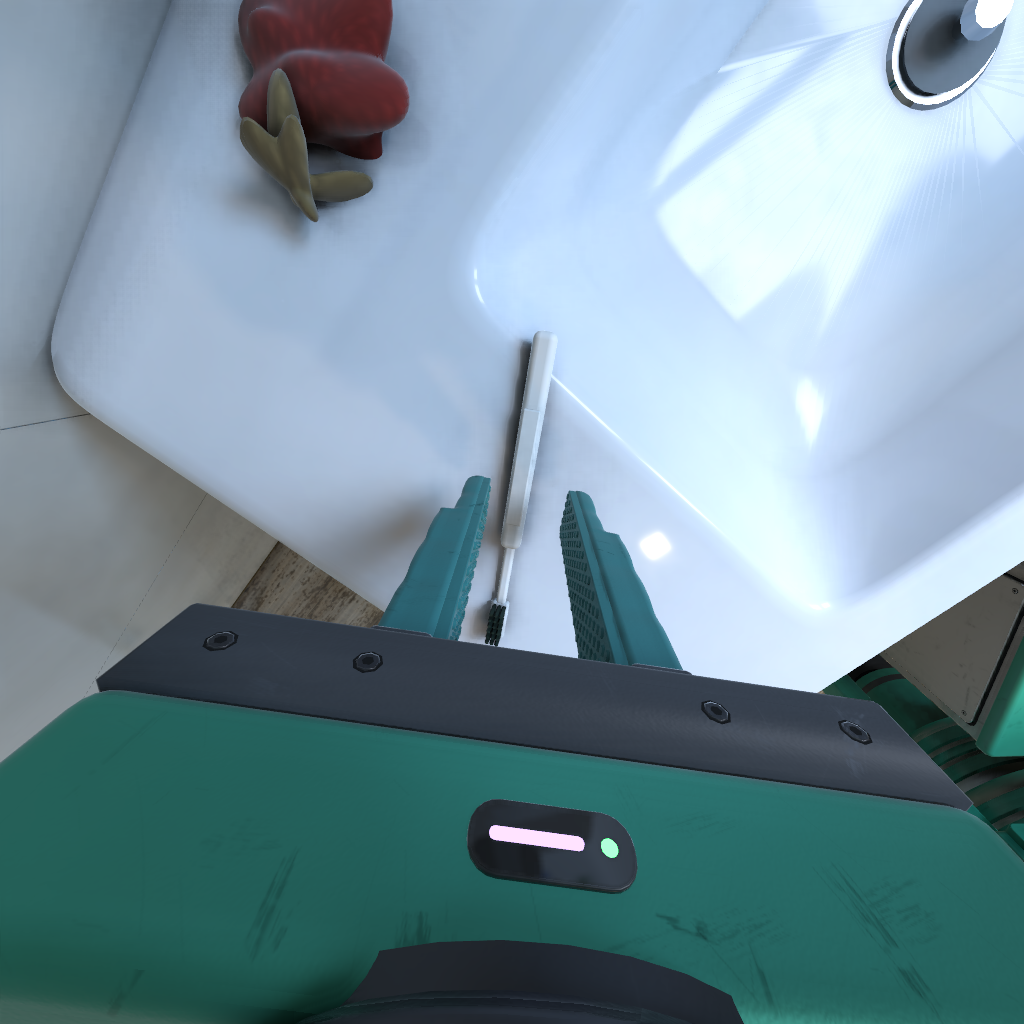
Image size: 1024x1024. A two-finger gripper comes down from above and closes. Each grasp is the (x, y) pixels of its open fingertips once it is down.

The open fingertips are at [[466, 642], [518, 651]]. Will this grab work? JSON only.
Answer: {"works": false, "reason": "misses"}

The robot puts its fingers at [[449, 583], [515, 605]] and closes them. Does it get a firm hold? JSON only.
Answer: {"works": false, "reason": "off_balance"}

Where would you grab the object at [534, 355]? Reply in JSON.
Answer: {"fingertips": [[487, 499], [546, 508]]}

